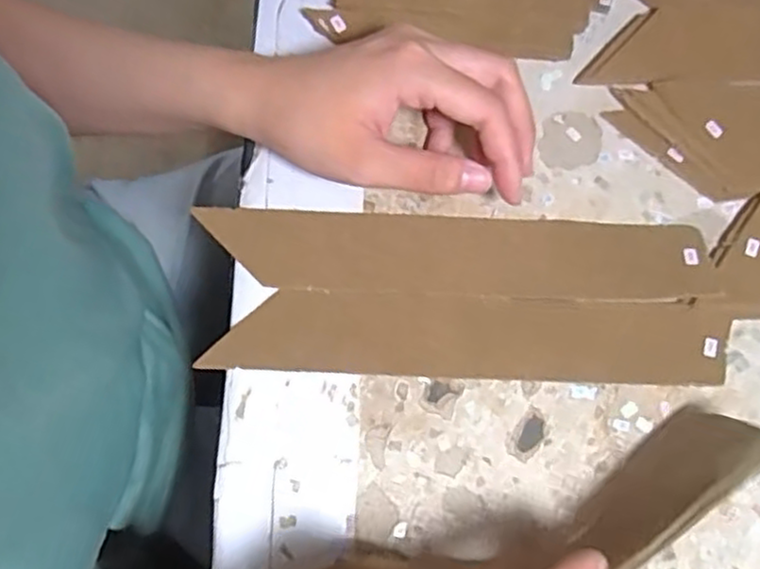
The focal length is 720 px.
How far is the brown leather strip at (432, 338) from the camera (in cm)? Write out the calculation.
Endpoints: (228, 331), (725, 348)
Physical span ~ 23.1 cm
Span in the image = sqrt((725 - 228)**2 + (348 - 331)**2) = 497 px
Distance = focal length * physical span / span in the image = 720 * 23.1 / 497 = 33.5 cm
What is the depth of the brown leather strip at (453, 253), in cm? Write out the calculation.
Endpoints: (222, 247), (709, 266)
Physical span ~ 23.1 cm
Span in the image = sqrt((709 - 222)**2 + (266 - 247)**2) = 487 px
Distance = focal length * physical span / span in the image = 720 * 23.1 / 487 = 34.2 cm
